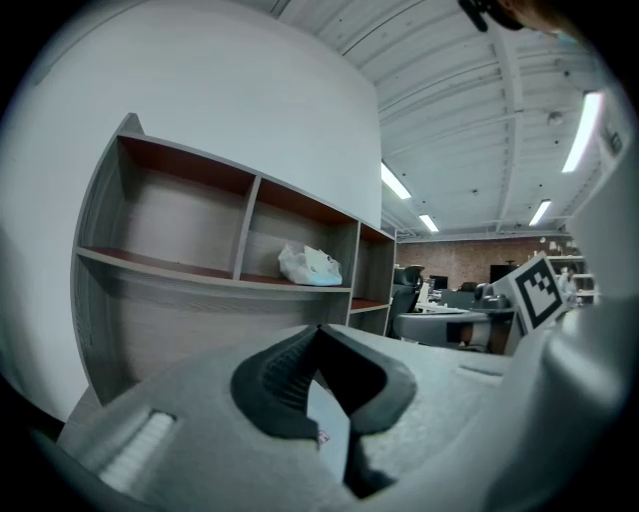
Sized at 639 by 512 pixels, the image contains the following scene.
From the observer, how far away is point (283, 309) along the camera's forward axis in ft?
1.411

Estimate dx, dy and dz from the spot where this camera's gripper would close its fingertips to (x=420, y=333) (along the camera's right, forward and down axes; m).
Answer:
(0.087, 0.008, 0.021)

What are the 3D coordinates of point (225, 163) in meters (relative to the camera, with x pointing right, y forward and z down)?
(-0.172, 0.223, -0.167)

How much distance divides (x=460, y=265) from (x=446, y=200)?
8.242ft

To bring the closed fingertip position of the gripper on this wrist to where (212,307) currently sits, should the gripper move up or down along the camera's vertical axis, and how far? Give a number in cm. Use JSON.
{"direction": "down", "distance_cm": 7.5}

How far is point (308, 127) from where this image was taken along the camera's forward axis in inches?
19.00

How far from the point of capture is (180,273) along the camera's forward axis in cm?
18.5

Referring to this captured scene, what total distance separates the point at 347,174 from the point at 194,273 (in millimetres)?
647

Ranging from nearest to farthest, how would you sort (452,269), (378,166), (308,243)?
(308,243), (378,166), (452,269)

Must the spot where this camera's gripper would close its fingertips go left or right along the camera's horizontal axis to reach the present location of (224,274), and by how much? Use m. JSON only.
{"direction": "left", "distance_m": 0.204}

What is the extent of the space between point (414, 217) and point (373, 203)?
3843mm

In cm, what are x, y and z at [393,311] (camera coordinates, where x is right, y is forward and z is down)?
(54.4, 100.8, 41.5)

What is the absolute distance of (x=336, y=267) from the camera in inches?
16.28

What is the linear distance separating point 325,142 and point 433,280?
280.6cm

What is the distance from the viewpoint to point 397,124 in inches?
53.26

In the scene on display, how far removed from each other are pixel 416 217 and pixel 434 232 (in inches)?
54.74

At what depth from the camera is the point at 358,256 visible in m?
0.643

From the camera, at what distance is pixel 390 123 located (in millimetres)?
1370

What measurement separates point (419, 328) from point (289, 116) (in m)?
0.690

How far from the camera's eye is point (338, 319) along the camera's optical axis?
432mm

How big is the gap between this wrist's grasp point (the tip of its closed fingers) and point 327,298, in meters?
0.393

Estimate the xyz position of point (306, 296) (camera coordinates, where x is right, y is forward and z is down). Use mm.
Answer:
(-44, 468, 132)

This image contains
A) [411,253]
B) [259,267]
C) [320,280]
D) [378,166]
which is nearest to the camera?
[320,280]

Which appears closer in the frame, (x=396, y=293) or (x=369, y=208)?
(x=369, y=208)

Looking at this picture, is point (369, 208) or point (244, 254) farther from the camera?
point (369, 208)

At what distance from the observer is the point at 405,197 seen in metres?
2.203

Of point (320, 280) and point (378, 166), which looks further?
point (378, 166)
